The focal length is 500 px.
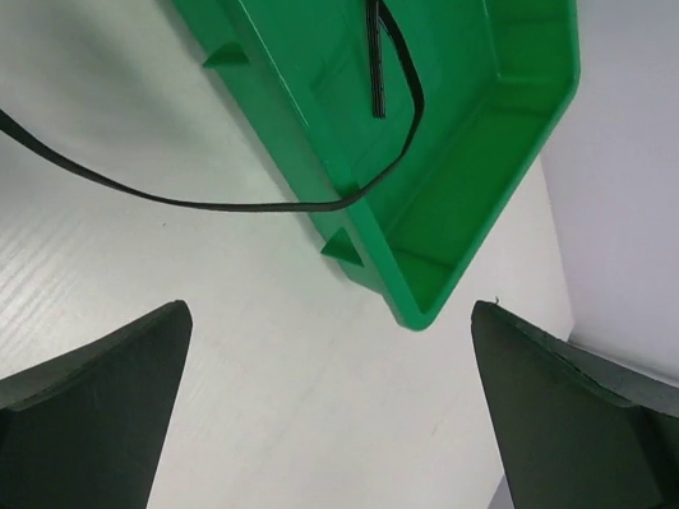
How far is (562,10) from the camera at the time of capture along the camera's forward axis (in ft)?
1.124

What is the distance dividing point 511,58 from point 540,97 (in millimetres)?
40

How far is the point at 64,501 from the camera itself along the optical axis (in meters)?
0.081

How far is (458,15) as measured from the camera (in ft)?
1.165

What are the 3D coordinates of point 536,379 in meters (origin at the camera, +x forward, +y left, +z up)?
(0.102, -0.040, -0.025)

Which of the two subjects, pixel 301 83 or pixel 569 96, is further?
pixel 569 96

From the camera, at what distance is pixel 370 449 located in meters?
0.411

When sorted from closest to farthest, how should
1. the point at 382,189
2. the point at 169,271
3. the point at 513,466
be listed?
the point at 513,466 < the point at 169,271 < the point at 382,189

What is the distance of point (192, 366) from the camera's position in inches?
10.16

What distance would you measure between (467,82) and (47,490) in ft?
1.250

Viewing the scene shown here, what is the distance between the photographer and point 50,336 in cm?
20.2

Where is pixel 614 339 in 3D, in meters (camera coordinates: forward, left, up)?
(0.779, -0.428, -0.133)

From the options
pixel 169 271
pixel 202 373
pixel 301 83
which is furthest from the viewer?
pixel 202 373

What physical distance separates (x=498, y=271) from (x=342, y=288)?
0.246m

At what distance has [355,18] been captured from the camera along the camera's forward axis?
0.934ft

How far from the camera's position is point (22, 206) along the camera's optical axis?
0.184m

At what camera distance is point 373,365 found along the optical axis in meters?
0.385

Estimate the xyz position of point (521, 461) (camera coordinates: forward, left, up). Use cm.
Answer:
(11.1, -4.0, -4.6)

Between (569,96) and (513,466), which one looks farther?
(569,96)

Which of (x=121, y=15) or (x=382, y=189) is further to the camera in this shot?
(x=382, y=189)

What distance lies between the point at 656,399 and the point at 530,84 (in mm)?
361

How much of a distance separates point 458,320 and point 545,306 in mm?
246

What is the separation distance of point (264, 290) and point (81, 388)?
197 millimetres
